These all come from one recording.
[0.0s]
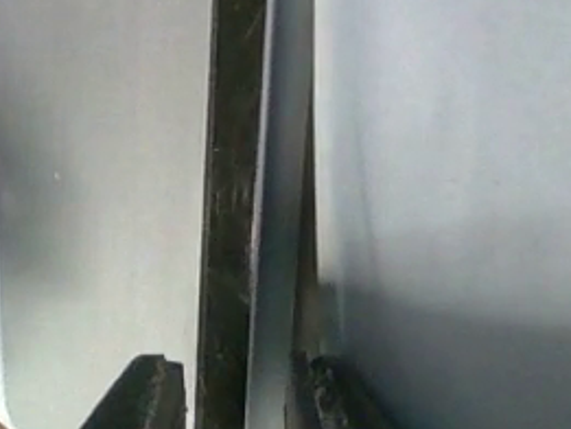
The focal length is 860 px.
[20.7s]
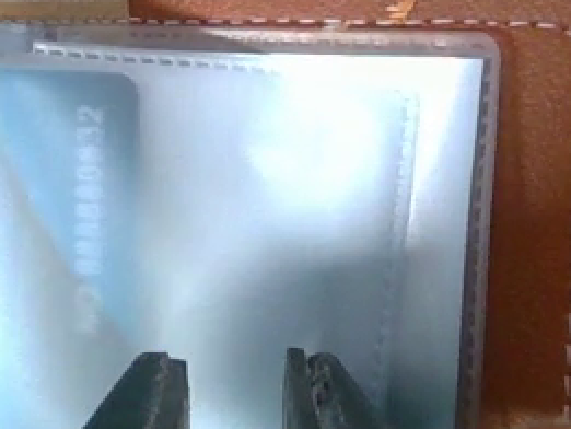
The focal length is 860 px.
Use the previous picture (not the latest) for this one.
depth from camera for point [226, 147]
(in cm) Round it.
about 9 centimetres
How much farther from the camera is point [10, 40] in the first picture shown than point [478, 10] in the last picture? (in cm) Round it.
3 centimetres
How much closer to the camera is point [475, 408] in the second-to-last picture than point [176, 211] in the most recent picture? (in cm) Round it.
2 centimetres
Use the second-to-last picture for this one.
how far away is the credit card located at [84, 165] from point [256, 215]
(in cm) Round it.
about 3 centimetres
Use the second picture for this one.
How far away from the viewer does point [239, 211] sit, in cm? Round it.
about 10 centimetres
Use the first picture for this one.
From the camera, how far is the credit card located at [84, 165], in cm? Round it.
about 11 centimetres
